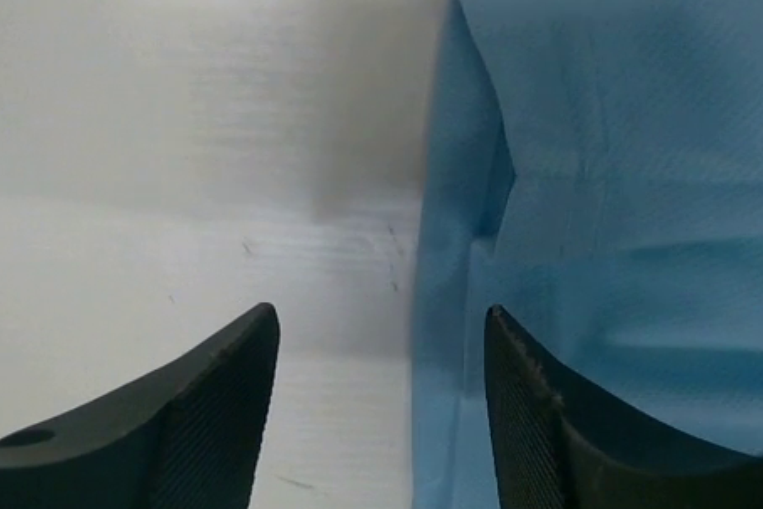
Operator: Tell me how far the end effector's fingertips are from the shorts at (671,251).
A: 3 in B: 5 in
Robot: A
